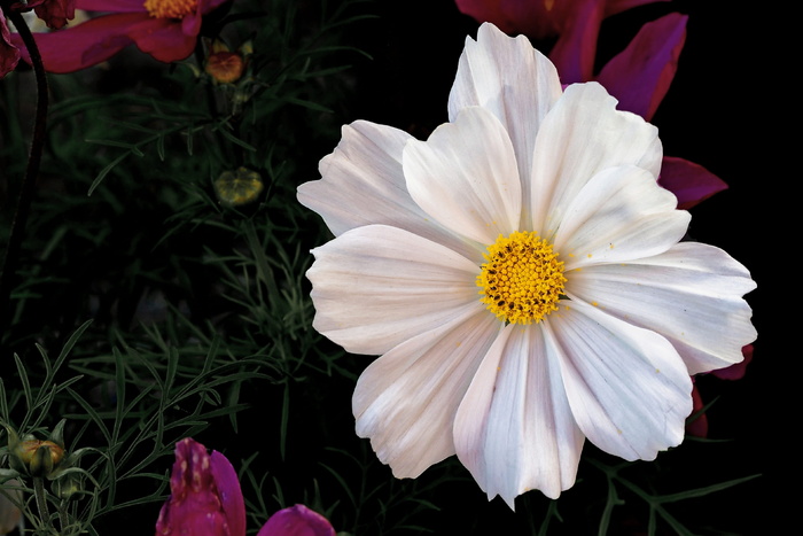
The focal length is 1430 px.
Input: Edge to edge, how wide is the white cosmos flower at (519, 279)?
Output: 2.9 inches.
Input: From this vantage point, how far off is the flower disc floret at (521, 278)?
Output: 9.3 inches.
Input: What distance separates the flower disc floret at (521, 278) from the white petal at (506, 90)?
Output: 1.2 inches.
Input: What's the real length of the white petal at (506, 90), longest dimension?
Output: 1.3 inches.
